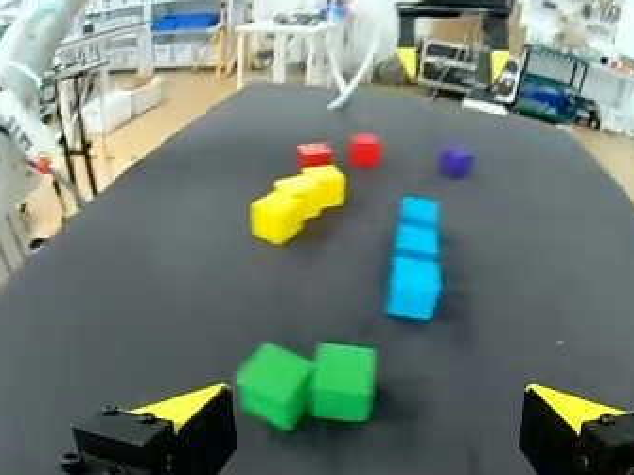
Question: I'd like to know which is nearer the camera: point (250,40) or the green cubes near (299,385).
Answer: The green cubes near (299,385), I think.

Question: What's the camera's distance to point (430,192)?
Answer: The depth is 16.8in.

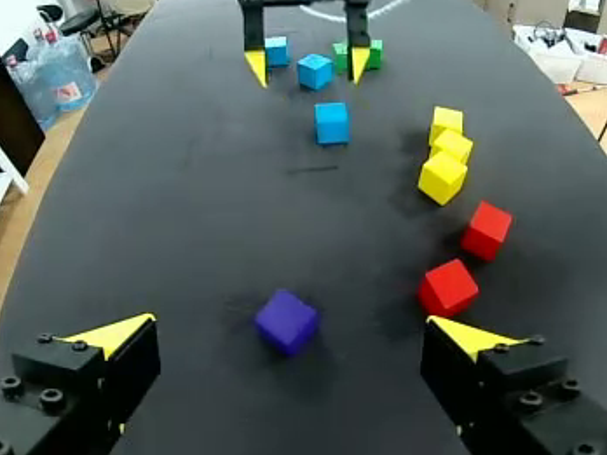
Question: I'd like to know which is nearer the camera: point (531,13) or the purple cube near (286,319).
Answer: The purple cube near (286,319), I think.

Question: What's the camera's distance to point (503,398)?
Answer: The depth is 2.5in.

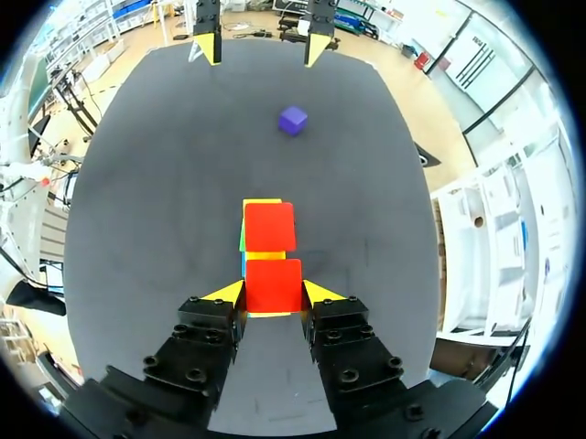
Question: I'd like to know which is nearer the camera: the red cube near (273,285) or point (147,319).
Answer: The red cube near (273,285), I think.

Question: What's the camera's distance to point (377,257)?
Answer: The depth is 9.8in.

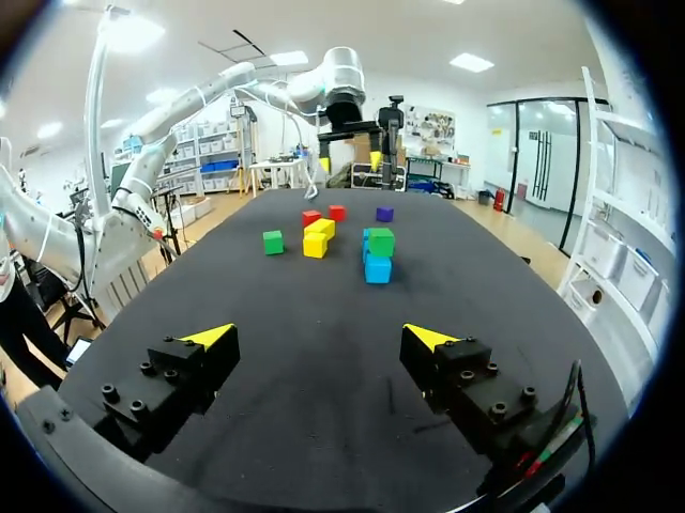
Question: I'd like to know which is nearer the camera: the cubes near (378,269) or point (413,320).
Answer: Point (413,320), I think.

Question: What's the camera's distance to point (299,402)?
Answer: The depth is 5.7in.

